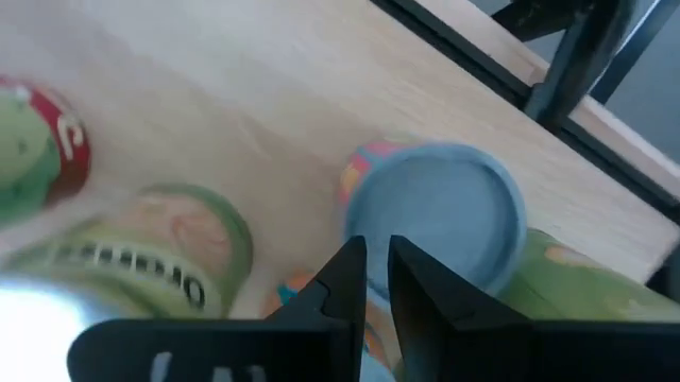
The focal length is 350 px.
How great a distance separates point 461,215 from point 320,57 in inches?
3.47

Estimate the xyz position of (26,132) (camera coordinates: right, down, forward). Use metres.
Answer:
(-0.110, -0.021, 0.117)

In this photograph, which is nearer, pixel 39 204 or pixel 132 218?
pixel 132 218

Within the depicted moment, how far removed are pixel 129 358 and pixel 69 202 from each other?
0.155m

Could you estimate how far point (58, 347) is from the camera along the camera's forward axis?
6.7 cm

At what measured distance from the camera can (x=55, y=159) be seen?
129 mm

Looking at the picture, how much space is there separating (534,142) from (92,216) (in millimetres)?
208

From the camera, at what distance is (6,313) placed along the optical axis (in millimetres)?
65

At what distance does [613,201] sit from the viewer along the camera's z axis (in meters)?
0.175

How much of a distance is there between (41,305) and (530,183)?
183 millimetres

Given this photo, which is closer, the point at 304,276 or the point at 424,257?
the point at 424,257

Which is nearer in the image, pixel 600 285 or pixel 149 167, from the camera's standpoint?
pixel 600 285

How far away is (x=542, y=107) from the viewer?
17.8 cm

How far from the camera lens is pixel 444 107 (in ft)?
0.514

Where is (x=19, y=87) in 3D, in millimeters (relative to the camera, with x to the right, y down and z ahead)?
(-123, -40, 129)

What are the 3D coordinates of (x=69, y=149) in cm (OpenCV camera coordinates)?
(-11.1, -1.8, 13.6)

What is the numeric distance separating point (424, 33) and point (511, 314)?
0.461 ft

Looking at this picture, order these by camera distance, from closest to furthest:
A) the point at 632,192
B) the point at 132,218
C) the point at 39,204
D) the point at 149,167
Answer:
the point at 132,218 < the point at 39,204 < the point at 149,167 < the point at 632,192

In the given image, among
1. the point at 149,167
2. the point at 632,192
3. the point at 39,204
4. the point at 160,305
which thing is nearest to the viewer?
the point at 160,305

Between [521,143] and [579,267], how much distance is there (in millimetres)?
61

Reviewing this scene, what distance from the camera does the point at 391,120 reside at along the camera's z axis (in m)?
0.156

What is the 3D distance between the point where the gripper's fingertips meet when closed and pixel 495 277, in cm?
5.7

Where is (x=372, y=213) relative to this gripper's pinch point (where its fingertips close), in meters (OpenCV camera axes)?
(-0.001, -0.011, 0.023)

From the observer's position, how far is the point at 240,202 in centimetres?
15.9

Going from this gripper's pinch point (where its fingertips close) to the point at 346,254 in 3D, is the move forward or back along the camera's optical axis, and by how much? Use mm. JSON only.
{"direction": "back", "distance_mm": 21}

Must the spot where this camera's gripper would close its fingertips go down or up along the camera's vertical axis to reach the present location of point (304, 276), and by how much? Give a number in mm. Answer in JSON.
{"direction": "down", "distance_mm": 22}

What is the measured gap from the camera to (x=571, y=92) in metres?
0.170
